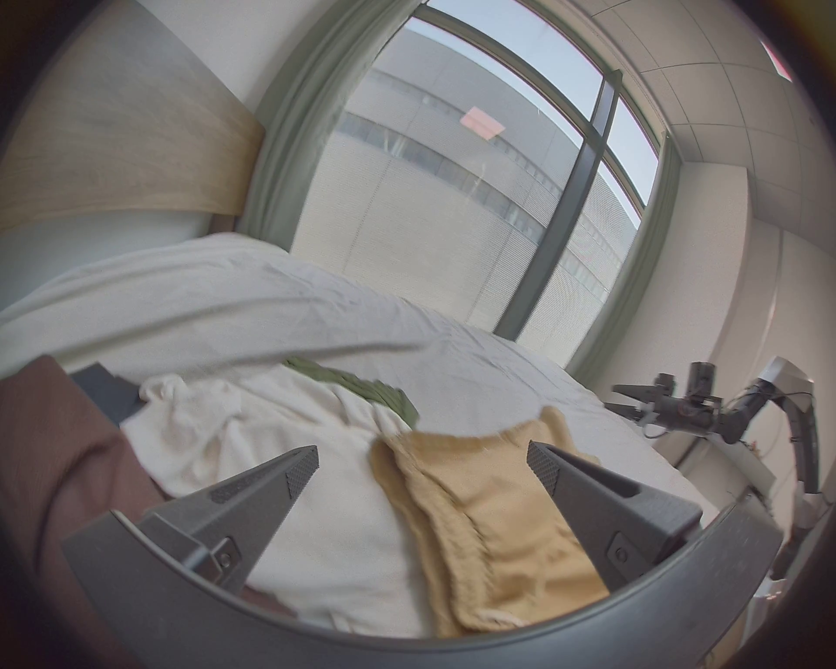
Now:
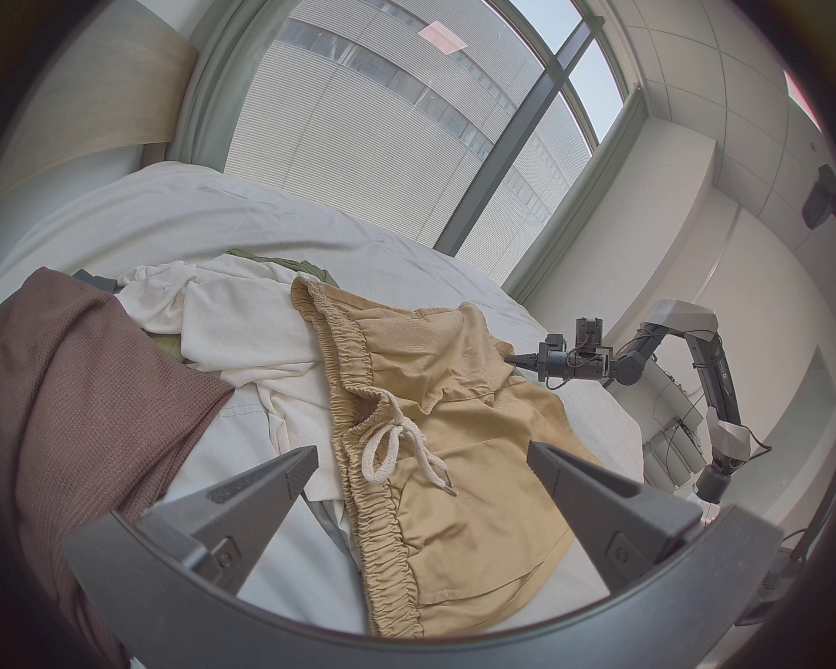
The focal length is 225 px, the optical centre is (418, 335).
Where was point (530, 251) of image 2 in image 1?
[593, 328]
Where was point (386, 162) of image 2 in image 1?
[447, 249]
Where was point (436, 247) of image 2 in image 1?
[497, 332]
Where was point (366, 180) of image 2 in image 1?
[428, 267]
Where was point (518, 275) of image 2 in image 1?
[581, 356]
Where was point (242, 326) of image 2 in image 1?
[305, 519]
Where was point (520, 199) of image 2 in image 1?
[578, 276]
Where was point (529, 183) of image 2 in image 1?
[585, 258]
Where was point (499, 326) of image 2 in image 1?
[580, 428]
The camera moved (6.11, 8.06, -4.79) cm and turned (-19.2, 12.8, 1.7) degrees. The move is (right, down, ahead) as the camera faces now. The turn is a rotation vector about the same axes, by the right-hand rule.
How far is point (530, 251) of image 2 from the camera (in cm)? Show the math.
In image 1: (593, 328)
Lens distortion: too large to triangulate
Depth by eye ≈ 168.6 cm
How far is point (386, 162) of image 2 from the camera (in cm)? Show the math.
In image 1: (447, 249)
Lens distortion: too large to triangulate
Depth by eye ≈ 100.8 cm
